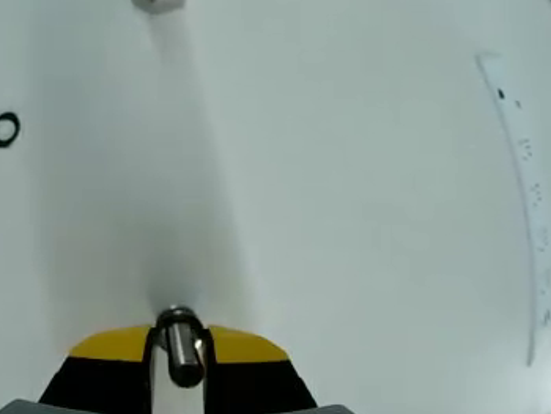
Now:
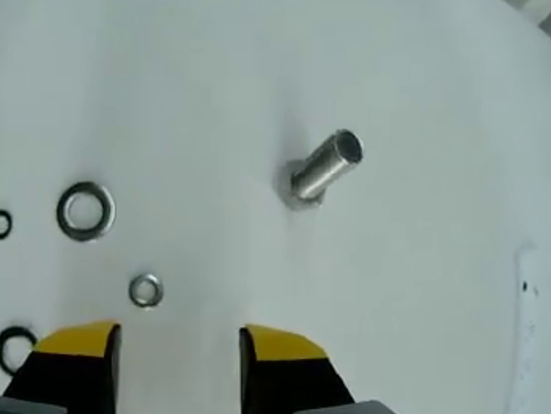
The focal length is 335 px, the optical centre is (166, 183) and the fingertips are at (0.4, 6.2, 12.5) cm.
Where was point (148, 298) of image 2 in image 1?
[9, 134]
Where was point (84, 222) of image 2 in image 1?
out of view
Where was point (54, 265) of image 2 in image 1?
out of view
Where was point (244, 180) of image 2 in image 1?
[98, 3]
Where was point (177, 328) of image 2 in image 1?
[53, 169]
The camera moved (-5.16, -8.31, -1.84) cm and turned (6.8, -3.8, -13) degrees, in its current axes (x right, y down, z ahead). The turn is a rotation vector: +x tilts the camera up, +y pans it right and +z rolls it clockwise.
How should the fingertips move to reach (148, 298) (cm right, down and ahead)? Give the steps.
Same point in image 1: (9, 134)
Lens distortion: large, but it mostly cancels out here
Without the rotation = (9, 134) rotated by (-6.8, 3.8, 13) degrees = (47, 144)
Disparity in y = 144 - 298 = -154 px
Pixels from centre = 144 - 183 = -39 px
Depth = (focal length * move down - pixels from centre * move ahead) / disparity = (335 * (-8.31) - (-39) * (-1.84)) / (-154) = (-2783.85 - 71.76) / (-154) = -2855.61 / (-154) = 18.5 cm
Right of the camera ~ -1.0 cm
Down from the camera ~ 6.6 cm
Offset = (right, down, depth) - fingertips = (-1.0, 6.6, 18.5) - (0.4, 6.2, 12.5) = (-1.4, 0.4, 6.0) cm
Is that point where the fingertips would close? no
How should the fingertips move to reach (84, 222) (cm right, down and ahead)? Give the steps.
Same point in image 1: out of view, so can't triangulate
Depth ~ 18.8 cm
Right of the camera ~ -4.8 cm
Down from the camera ~ 2.2 cm
Offset = (right, down, depth) - fingertips = (-4.8, 2.2, 18.8) - (0.4, 6.2, 12.5) = (-5.2, -4.0, 6.3) cm
Is that point where the fingertips would close? no
